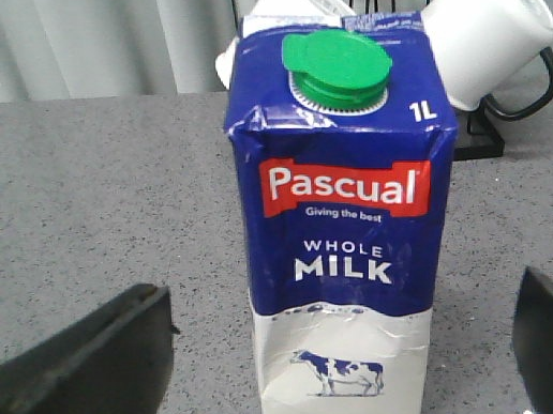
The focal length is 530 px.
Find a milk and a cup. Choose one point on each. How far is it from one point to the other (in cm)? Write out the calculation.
Milk: pixel (344, 186), depth ~ 17.1 cm
Cup: pixel (489, 21), depth ~ 37.9 cm
Gap across the image ~ 16.0 cm
Depth gap = 37.9 - 17.1 = 20.8 cm
Total distance = sqrt(gap across the image**2 + depth gap**2) = sqrt(16.0**2 + 20.8**2) = 26.2 cm
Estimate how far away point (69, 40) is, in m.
0.56
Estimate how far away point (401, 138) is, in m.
0.16
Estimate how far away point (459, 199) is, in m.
0.44
